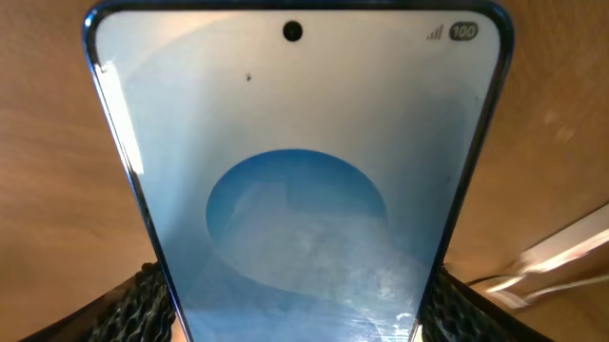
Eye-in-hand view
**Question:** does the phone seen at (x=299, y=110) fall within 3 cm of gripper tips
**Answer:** No.

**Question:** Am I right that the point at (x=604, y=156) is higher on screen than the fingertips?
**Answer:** Yes.

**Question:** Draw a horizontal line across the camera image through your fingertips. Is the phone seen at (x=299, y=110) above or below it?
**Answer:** Above.

